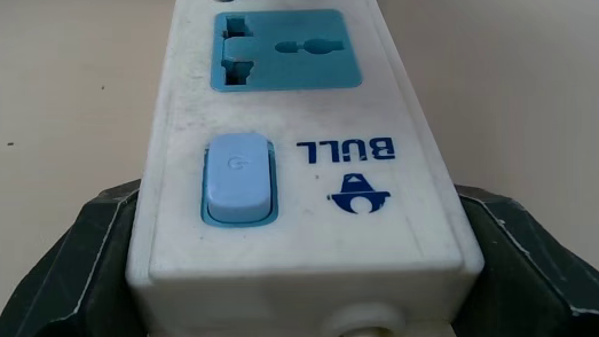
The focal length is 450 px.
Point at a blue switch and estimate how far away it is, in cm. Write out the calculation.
Position in the image: (237, 163)
Opposite edges: (205, 178), (270, 178)
Size in pixels = 270 - 205 = 65 px
Actual size: about 1.0 cm
Distance = focal length * actual size / size in pixels = 450 * 1.0 / 65 = 6.9 cm
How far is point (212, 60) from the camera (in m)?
0.098
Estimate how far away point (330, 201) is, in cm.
7.2
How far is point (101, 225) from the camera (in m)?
0.069
